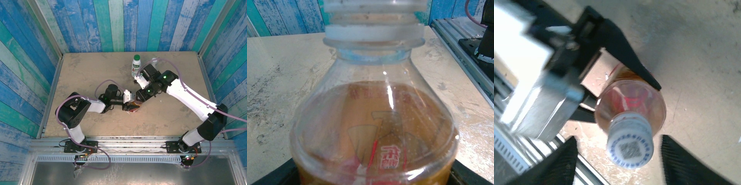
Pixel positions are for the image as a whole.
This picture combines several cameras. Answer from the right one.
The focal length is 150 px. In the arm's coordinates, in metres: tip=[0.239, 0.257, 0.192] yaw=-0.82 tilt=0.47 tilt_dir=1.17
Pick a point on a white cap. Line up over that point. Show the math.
White cap: at (630, 148)
Spot straight below the gripper: (619, 142)
Error right in the picture: about 0.006 m
Error up in the picture: about 0.000 m
Picture right, in the arm's axes = (cos(yaw), sin(yaw)) = (cos(-0.82), sin(-0.82)) = (0.682, -0.731)
Picture up, in the arm's axes = (-sin(yaw), cos(yaw)) = (0.731, 0.682)
Move = error right * picture right + error up * picture up = 0.006 * (0.682, -0.731) + 0.000 * (0.731, 0.682) = (0.004, -0.004) m
New position = tip + move = (0.239, 0.257) + (0.004, -0.004) = (0.243, 0.253) m
Length of the move = sqrt(0.004^2 + (-0.004)^2) = 0.006 m
Already lined up (within 0.02 m)? 0.006 < 0.02, so yes
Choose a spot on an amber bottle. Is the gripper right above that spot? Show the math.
Amber bottle: at (630, 101)
Spot straight below the gripper: (619, 142)
Error right in the picture: about 0.002 m
Error up in the picture: about 0.023 m
Picture right, in the arm's axes = (cos(yaw), sin(yaw)) = (cos(-0.82), sin(-0.82)) = (0.682, -0.731)
Picture up, in the arm's axes = (-sin(yaw), cos(yaw)) = (0.731, 0.682)
Move = error right * picture right + error up * picture up = 0.002 * (0.682, -0.731) + 0.023 * (0.731, 0.682) = (0.018, 0.014) m
New position = tip + move = (0.239, 0.257) + (0.018, 0.014) = (0.257, 0.271) m
Length of the move = sqrt(0.018^2 + 0.014^2) = 0.023 m
Lined up (within 0.02 m)? 0.023 >= 0.02, so no
